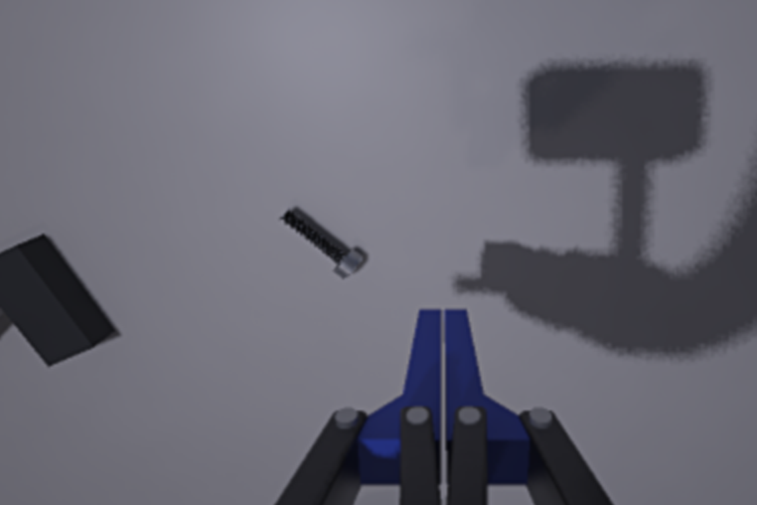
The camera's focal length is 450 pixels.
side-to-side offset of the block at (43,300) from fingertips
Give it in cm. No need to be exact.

20cm left.

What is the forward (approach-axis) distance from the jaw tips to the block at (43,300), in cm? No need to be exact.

About 8cm.

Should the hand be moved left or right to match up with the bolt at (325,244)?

Left.

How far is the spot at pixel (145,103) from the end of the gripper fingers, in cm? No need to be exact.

About 18cm.

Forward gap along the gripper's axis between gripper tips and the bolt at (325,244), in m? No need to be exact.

About 0.08m.

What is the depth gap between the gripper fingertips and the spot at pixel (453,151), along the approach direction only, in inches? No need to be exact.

About 4in.

